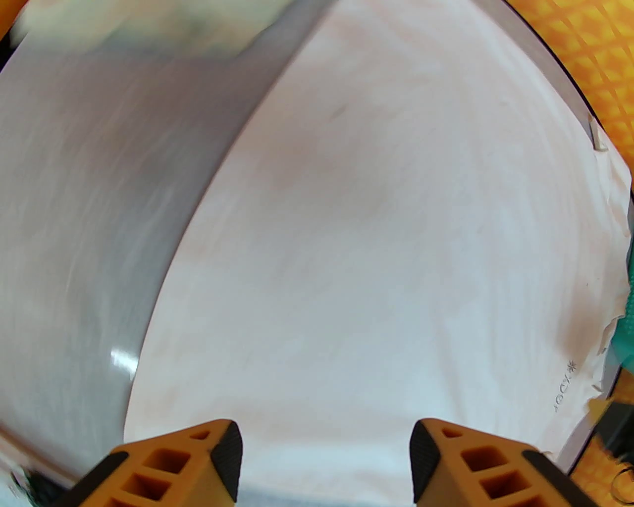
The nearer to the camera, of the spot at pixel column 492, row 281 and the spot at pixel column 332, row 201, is the spot at pixel column 332, row 201.
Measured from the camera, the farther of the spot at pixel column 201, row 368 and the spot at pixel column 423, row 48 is the spot at pixel column 423, row 48.
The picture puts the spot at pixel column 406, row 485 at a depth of 27.7cm.
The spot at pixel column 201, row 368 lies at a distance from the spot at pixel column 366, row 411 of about 13.7cm.
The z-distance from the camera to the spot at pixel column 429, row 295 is 25.8cm.
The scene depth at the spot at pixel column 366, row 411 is 25.1cm.
